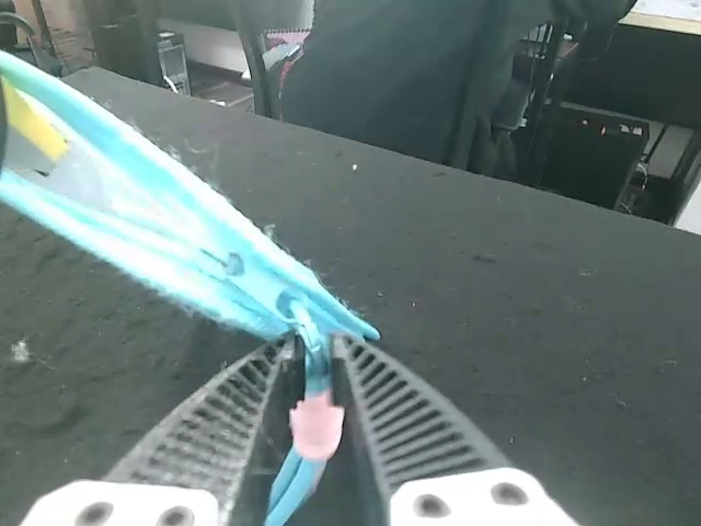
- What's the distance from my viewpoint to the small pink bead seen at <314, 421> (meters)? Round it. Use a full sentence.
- The camera is separated from the small pink bead seen at <314, 421> by 0.13 m.
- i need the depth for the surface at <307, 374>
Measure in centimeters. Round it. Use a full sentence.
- The surface at <307, 374> sits 13 cm from the camera.
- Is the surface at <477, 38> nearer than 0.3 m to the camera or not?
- nope
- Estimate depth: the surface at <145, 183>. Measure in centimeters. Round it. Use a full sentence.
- The camera is separated from the surface at <145, 183> by 13 cm.
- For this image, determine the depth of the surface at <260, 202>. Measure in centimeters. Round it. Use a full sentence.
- From where the picture was taken, the surface at <260, 202> is about 41 cm away.
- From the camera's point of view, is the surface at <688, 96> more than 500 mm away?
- yep
